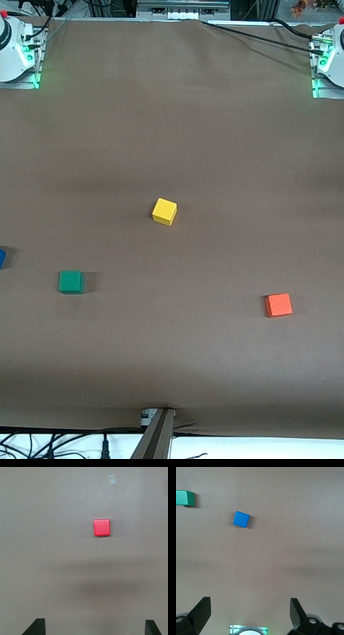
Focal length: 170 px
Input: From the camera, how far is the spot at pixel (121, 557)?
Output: 57.5 centimetres.
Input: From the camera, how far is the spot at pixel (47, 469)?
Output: 56.3 centimetres.
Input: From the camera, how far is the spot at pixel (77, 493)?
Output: 56.2 centimetres.
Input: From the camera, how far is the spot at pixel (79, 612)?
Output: 63.1 centimetres.
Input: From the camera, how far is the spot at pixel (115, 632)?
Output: 62.6 centimetres.
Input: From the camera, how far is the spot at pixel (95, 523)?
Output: 52.7 centimetres.
